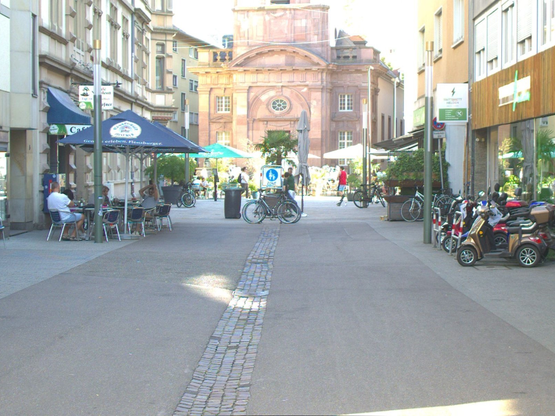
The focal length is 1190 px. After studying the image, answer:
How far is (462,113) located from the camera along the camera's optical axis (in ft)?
102

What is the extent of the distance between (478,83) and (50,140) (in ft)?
37.0

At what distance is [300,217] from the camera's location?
39.6 metres

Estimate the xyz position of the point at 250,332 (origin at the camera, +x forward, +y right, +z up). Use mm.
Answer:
(12420, -284, -1292)

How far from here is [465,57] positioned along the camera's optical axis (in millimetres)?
35182

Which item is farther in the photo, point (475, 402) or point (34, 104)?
point (34, 104)

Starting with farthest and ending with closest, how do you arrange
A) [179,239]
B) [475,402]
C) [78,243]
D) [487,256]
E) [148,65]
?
1. [148,65]
2. [179,239]
3. [78,243]
4. [487,256]
5. [475,402]

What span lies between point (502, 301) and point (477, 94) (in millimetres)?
16757

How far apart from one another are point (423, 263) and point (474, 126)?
1688 cm

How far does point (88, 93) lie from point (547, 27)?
1707cm

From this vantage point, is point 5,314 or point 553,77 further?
point 553,77

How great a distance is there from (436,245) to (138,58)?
26174mm

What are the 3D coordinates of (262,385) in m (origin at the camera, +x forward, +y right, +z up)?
(9.05, -0.12, -1.34)

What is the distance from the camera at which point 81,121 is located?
32021 mm

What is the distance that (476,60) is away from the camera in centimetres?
3318

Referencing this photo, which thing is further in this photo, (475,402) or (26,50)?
(26,50)

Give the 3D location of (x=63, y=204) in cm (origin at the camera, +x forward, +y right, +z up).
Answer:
(2651, -478, 7)

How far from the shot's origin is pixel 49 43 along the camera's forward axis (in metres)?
29.2

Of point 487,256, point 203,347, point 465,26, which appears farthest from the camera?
point 465,26

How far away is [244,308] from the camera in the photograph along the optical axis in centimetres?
1478

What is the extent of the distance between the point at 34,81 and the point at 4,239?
613cm

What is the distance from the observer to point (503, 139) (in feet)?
101

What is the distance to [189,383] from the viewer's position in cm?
913
